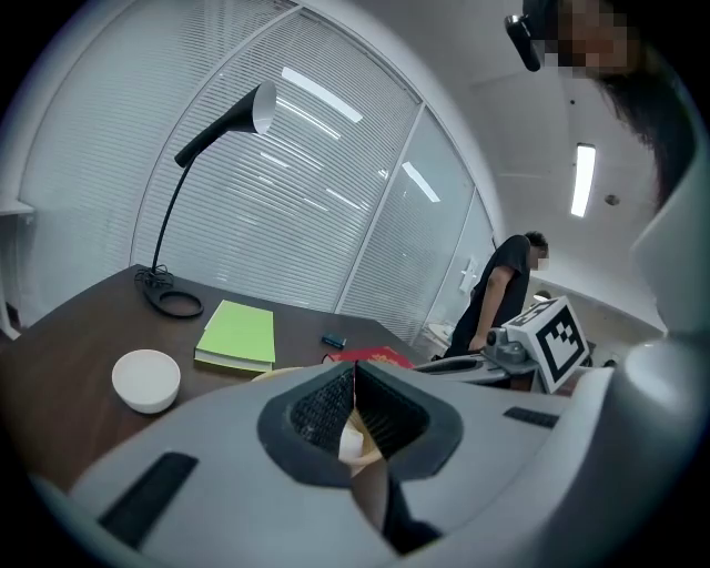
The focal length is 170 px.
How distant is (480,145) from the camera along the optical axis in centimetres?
142.3

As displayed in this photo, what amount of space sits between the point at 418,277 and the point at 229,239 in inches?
52.24

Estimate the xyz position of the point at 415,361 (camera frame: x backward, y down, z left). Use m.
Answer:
(-0.641, 0.333, -0.253)

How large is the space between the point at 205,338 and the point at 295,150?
0.78 m

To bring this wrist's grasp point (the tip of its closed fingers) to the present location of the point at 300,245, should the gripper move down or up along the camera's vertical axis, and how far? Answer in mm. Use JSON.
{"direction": "up", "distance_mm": 225}

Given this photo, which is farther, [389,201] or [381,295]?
[381,295]

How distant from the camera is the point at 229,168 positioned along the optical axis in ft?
1.62

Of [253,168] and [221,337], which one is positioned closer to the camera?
[221,337]

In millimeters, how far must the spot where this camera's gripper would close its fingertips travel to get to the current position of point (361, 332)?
663

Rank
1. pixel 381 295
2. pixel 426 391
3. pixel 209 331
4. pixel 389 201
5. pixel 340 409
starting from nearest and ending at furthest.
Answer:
pixel 426 391
pixel 340 409
pixel 209 331
pixel 389 201
pixel 381 295

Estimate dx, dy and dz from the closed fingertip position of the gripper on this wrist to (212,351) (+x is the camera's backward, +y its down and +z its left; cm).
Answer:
(-13.5, 7.7, 27.5)

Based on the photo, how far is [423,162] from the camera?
40.28 inches

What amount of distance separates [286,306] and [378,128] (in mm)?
1095

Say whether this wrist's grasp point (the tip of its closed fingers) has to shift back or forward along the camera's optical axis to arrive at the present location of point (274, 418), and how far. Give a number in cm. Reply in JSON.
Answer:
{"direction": "back", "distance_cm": 6.6}

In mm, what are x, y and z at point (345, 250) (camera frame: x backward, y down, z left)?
(-905, -174, 52)

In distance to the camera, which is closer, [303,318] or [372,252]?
[303,318]

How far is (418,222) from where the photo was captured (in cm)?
116.7

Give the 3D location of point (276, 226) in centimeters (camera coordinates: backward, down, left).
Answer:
(-67.6, -24.2, 34.3)

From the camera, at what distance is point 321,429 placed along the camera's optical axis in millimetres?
65

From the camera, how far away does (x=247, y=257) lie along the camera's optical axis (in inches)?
25.34

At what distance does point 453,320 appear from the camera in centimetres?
216.5

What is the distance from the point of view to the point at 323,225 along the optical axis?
0.79 metres

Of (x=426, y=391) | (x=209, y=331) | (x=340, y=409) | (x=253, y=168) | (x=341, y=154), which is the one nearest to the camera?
(x=426, y=391)

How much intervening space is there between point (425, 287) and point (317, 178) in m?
1.25

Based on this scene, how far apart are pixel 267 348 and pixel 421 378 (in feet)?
1.18

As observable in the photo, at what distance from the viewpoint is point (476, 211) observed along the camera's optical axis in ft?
5.50

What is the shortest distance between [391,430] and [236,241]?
30.53 inches
